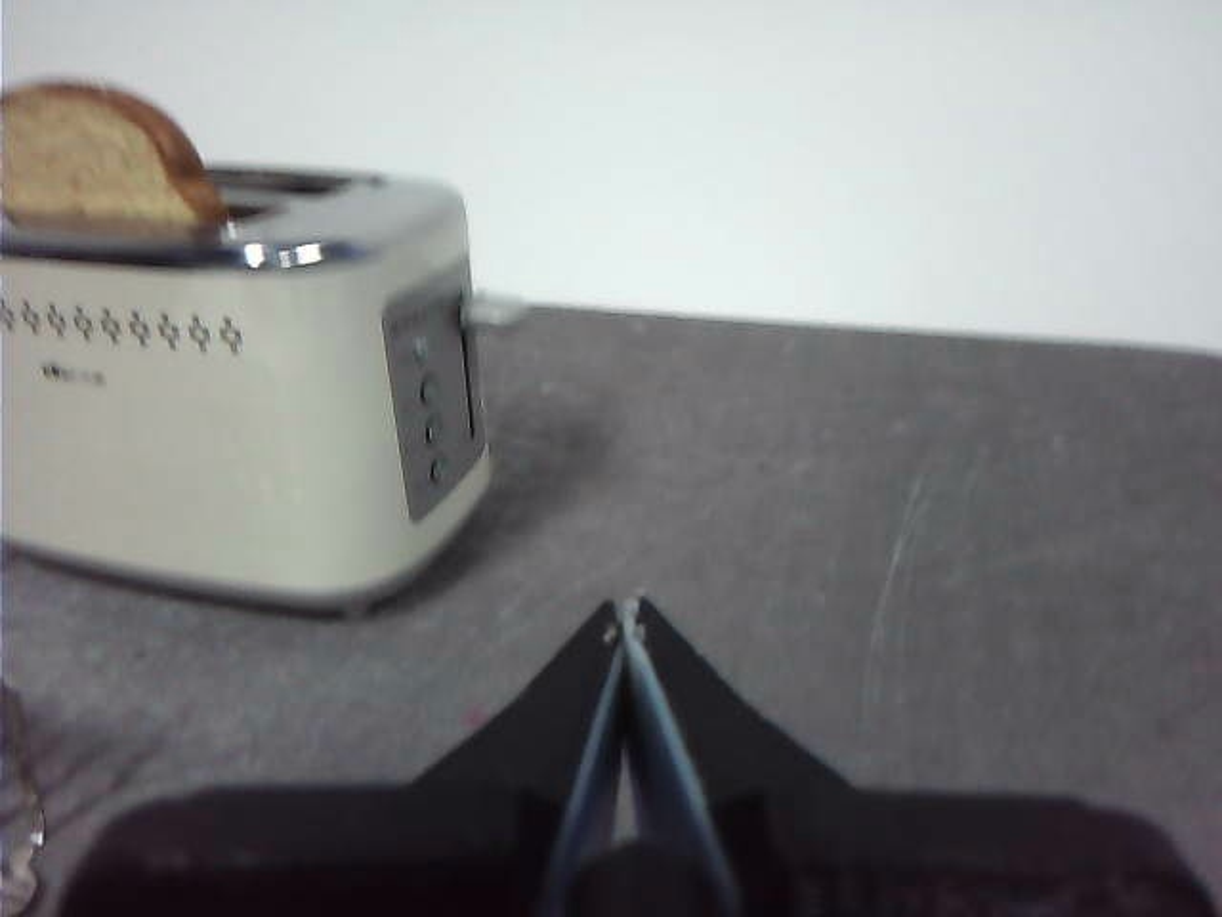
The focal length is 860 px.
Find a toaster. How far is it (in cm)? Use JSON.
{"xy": [249, 381], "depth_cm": 33.6}
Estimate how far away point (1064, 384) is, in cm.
64.4
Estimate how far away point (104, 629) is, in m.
0.40
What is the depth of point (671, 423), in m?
0.59
